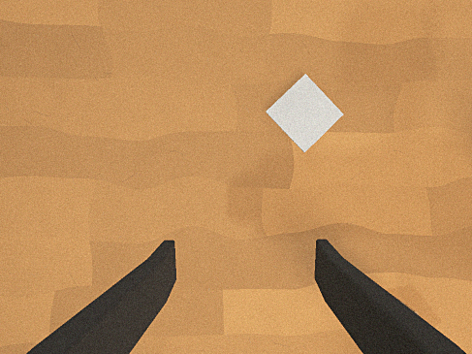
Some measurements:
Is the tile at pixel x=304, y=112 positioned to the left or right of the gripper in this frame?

right

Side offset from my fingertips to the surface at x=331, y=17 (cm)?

right: 8.5 cm

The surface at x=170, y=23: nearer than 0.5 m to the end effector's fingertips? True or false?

true

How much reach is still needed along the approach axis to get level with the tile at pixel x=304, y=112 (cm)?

12.8 cm

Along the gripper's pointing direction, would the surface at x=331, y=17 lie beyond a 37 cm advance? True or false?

false

